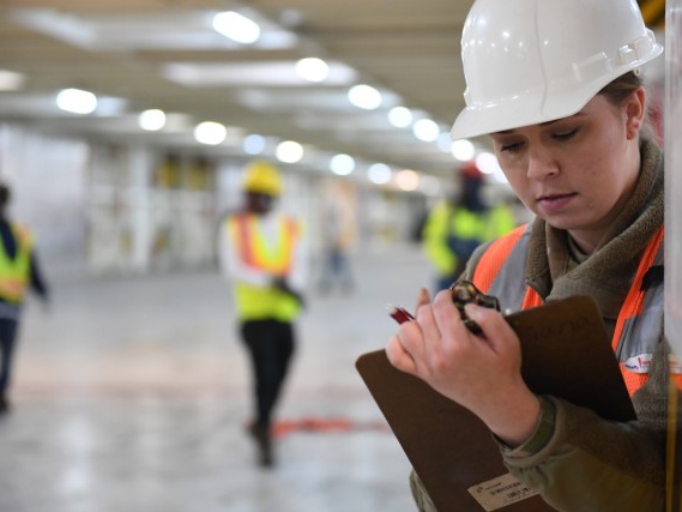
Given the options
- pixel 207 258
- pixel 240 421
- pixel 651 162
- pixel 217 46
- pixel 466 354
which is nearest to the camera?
pixel 466 354

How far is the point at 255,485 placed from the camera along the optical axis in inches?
209

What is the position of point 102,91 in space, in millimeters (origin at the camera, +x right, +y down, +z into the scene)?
(-4220, -2905, 16271)

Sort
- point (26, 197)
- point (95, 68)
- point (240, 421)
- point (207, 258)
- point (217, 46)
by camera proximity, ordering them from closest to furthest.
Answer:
point (240, 421), point (217, 46), point (95, 68), point (26, 197), point (207, 258)

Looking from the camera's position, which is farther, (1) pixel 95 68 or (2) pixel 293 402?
(1) pixel 95 68

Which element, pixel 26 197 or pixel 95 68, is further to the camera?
pixel 26 197

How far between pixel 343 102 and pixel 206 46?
676 centimetres

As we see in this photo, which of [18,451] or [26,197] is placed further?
[26,197]

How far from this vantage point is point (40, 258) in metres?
21.0

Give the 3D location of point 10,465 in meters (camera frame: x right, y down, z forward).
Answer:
(-2.06, 1.31, 5.74)

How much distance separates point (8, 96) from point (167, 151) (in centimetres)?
1088

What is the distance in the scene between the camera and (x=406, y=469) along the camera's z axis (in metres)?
5.62

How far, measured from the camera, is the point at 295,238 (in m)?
6.26

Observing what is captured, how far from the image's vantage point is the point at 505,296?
158cm

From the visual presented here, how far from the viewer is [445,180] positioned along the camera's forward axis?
52.0 meters

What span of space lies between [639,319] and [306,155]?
32.0 metres

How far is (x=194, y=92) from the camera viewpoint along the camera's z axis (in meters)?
16.5

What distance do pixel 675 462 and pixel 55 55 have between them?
12791mm

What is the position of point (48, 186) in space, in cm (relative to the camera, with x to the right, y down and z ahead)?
(-685, -163, 2154)

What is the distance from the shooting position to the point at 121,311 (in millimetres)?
14843

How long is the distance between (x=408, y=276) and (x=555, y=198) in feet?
74.7

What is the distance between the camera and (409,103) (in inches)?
695

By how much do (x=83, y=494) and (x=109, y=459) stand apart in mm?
729
